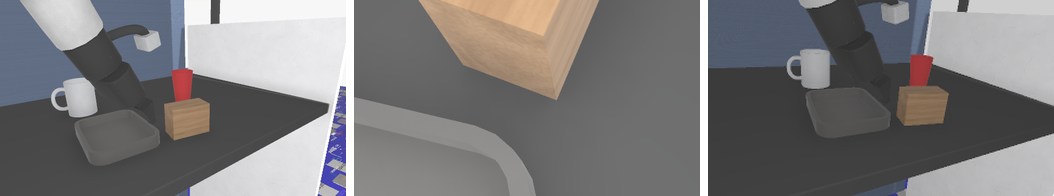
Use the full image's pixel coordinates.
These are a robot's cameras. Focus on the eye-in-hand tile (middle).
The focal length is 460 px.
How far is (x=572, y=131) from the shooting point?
19.9 centimetres

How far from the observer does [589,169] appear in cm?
19.3

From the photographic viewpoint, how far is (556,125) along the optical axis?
0.200m

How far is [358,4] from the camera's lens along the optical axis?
23.1 centimetres

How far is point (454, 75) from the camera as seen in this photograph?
21.3cm

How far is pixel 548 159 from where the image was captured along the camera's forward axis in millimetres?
196

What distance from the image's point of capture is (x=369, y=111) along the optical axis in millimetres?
186
